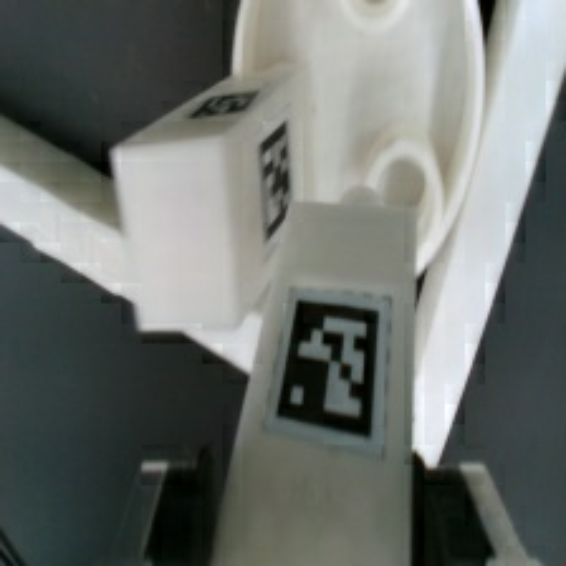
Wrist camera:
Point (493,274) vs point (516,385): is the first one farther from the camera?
No

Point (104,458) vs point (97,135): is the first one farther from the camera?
Yes

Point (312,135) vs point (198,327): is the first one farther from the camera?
Yes

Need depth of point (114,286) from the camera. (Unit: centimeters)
21.2

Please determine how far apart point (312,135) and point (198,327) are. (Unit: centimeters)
8.8

